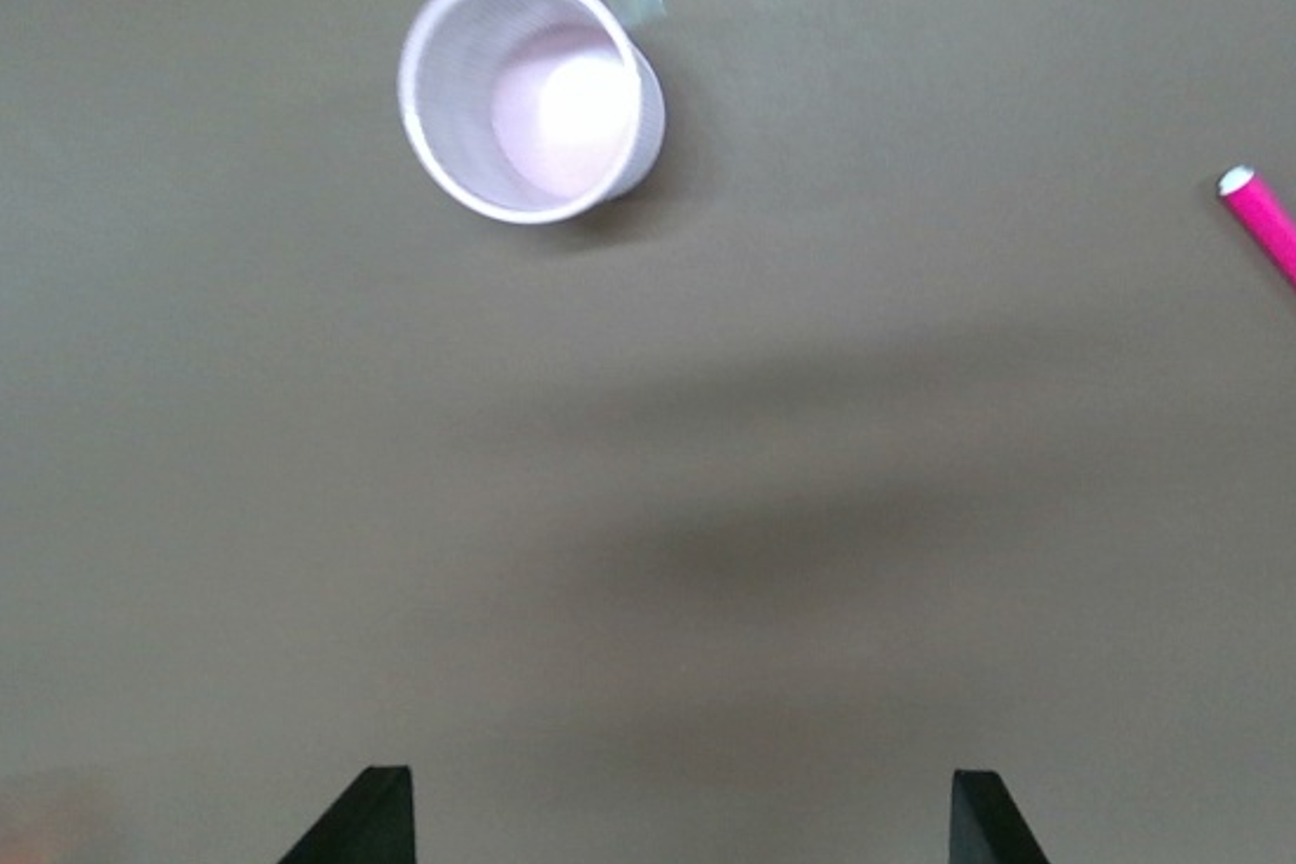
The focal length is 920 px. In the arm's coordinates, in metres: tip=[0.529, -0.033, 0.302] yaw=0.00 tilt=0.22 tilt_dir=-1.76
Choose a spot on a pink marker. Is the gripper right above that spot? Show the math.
Pink marker: pixel (1245, 194)
Where the gripper would land: (746, 385)
Gap right in the image ≈ 0.233 m
Gap up in the image ≈ 0.091 m
Image right, in the arm's axes = (cos(yaw), sin(yaw)) = (cos(0.00), sin(0.00)) = (1.000, 0.000)
Image up, in the arm's axes = (-sin(yaw), cos(yaw)) = (0.000, 1.000)
Move = gap right · image right + gap up · image up = 0.233 · (1.000, 0.000) + 0.091 · (0.000, 1.000) = (0.233, 0.091) m
New position = tip + move = (0.529, -0.033) + (0.233, 0.091) = (0.762, 0.058) m
Length of the move = √(0.233² + 0.091²) = 0.250 m
Lined up (within 0.02 m)? 0.250 ≥ 0.02, so no
